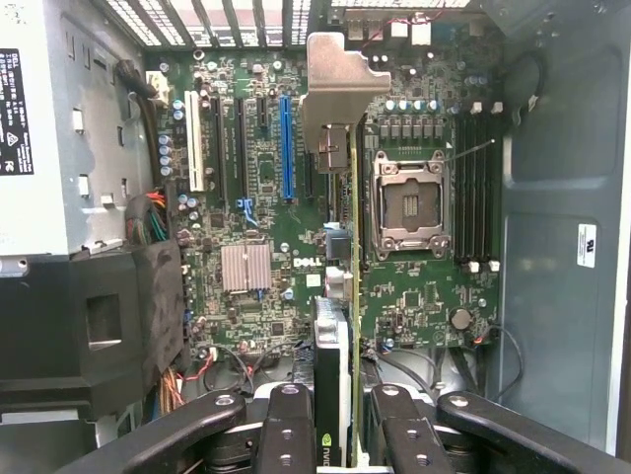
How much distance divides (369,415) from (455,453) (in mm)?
23

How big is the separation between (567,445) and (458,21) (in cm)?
35.9

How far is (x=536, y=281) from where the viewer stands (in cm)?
32.9

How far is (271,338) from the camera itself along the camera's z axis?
1.232ft

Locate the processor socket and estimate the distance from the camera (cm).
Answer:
(409, 202), 36.8 cm

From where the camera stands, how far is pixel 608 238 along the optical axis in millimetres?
250

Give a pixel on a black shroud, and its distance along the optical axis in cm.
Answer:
(94, 316), 22.7 cm

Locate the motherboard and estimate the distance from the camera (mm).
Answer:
(257, 227), 362 mm

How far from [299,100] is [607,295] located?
285 mm

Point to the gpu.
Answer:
[352, 286]

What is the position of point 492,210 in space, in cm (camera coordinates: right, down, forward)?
(17.2, -3.0, 37.4)

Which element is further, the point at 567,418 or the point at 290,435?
the point at 567,418

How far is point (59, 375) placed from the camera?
0.218 metres

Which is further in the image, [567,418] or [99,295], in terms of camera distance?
[567,418]

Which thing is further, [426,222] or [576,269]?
[426,222]

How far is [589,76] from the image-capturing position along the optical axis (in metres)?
0.260

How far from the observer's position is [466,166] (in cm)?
36.9

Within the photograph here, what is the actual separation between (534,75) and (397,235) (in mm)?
176

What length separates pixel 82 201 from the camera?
230mm

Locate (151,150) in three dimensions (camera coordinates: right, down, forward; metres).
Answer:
(-0.145, -0.080, 0.342)

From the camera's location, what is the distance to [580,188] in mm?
275
